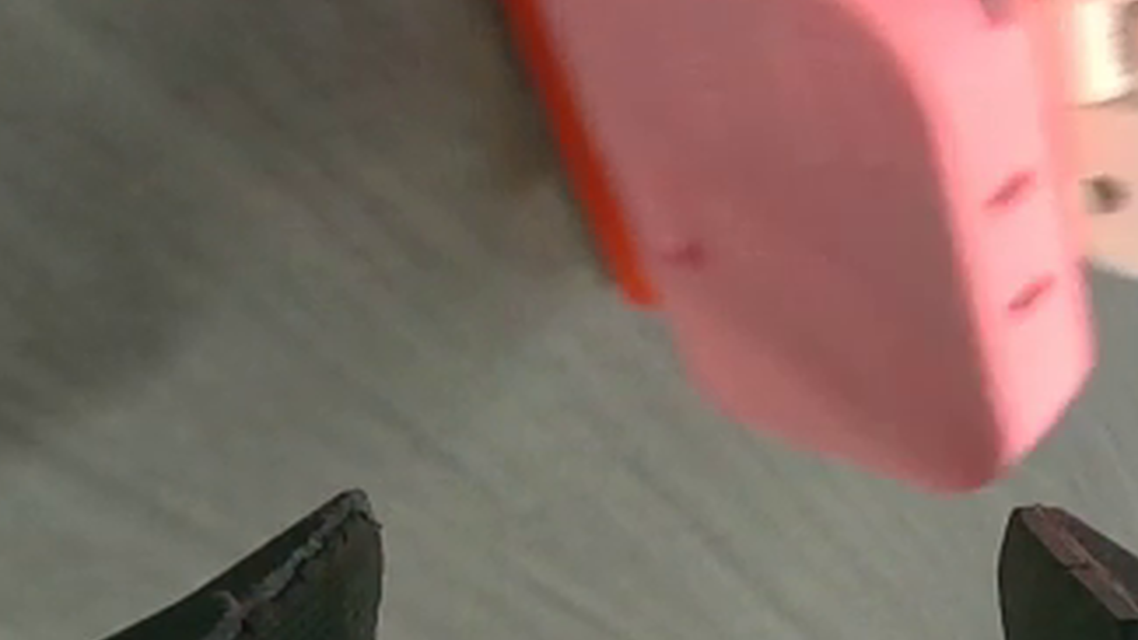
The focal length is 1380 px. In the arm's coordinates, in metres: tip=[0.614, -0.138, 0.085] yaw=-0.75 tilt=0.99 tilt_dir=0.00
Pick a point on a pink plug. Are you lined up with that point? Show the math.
Pink plug: at (810, 71)
Going straight down, the gripper lands at: (360, 425)
Gap right in the picture ≈ 0.010 m
Gap up in the picture ≈ 0.050 m
Picture right, in the arm's axes = (cos(yaw), sin(yaw)) = (cos(-0.75), sin(-0.75)) = (0.732, -0.682)
Picture up, in the arm's axes = (-sin(yaw), cos(yaw)) = (0.682, 0.732)
Move = gap right × picture right + gap up × picture up = 0.010 × (0.732, -0.682) + 0.050 × (0.682, 0.732) = (0.041, 0.030) m
New position = tip + move = (0.614, -0.138) + (0.041, 0.030) = (0.655, -0.108) m
Distance to move = √(0.041² + 0.030²) = 0.051 m
Lined up (within 0.02 m)? 0.051 ≥ 0.02, so no
